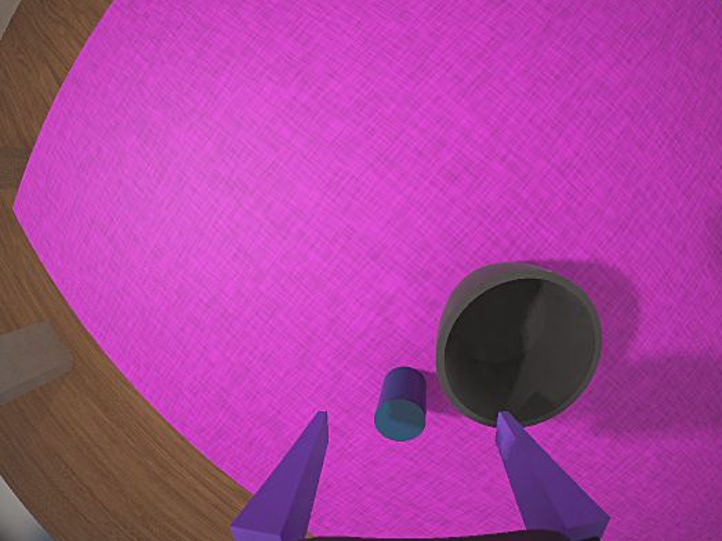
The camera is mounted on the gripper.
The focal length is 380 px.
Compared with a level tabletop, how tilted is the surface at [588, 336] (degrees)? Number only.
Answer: 87
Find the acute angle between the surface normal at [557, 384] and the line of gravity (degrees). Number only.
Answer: 86
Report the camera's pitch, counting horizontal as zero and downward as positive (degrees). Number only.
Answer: 76
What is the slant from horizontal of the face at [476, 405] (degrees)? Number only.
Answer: 87
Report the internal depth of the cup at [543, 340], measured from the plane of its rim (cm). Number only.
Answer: 6
